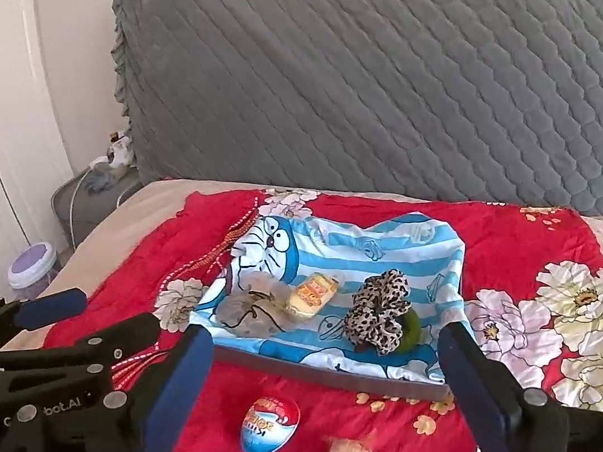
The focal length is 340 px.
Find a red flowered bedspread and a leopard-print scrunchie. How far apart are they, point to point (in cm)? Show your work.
Red flowered bedspread: pixel (546, 307), depth: about 36.9 cm
Leopard-print scrunchie: pixel (379, 302), depth: about 37.3 cm
Difference in the image plane: about 22.4 cm
Depth difference = 37.3 - 36.9 = 0.4 cm
Straight-line distance = sqrt(difference in the image plane^2 + depth difference^2) = sqrt(22.4^2 + 0.4^2) = 22.4 cm
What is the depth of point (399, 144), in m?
0.65
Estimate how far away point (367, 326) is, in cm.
34.5
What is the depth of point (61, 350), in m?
0.11
